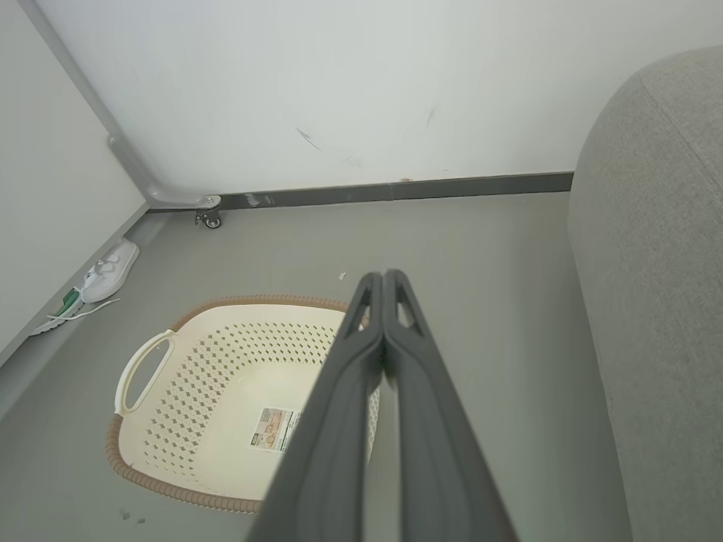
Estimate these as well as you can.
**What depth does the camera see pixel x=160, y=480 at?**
35.7 cm

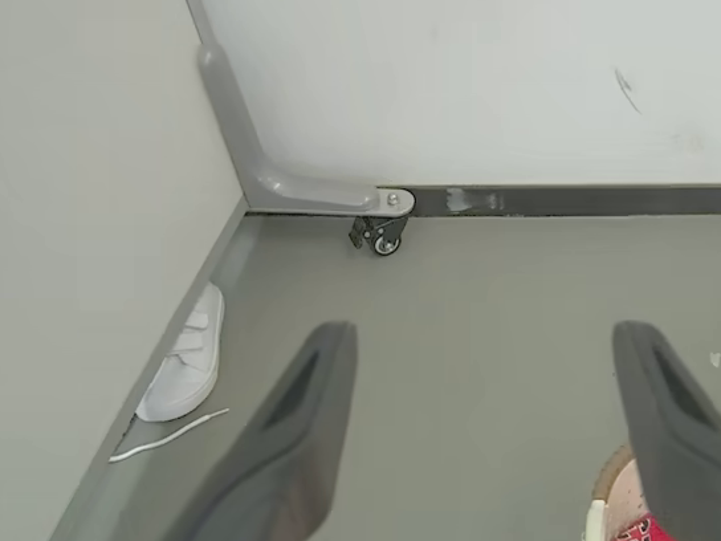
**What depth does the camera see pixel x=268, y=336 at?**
74.8 cm

